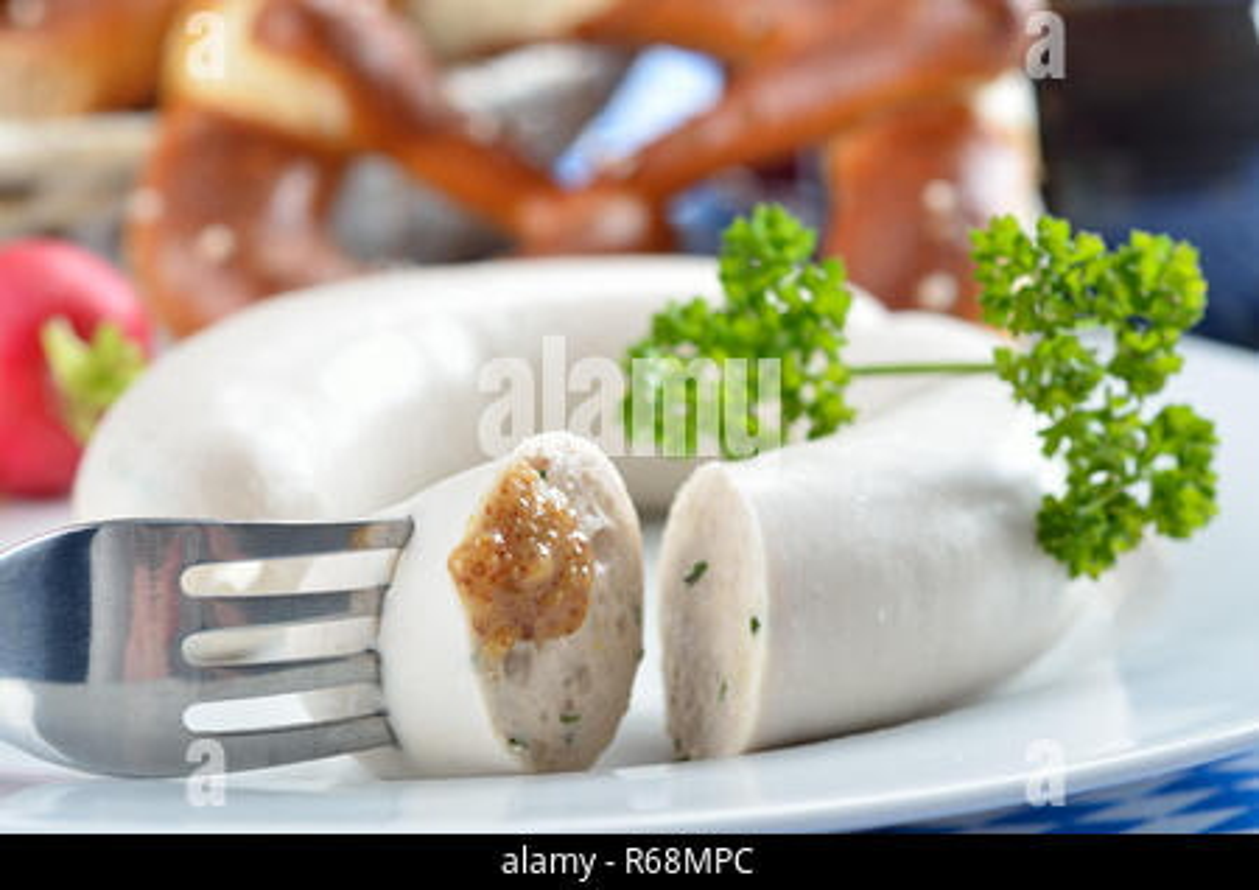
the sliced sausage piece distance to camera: 265mm
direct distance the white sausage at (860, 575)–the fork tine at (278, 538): 61mm
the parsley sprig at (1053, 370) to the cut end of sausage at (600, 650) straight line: 63mm
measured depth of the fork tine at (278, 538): 268mm
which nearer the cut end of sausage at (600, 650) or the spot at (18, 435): The cut end of sausage at (600, 650)
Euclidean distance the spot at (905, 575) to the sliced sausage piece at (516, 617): 43mm
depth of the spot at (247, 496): 317mm
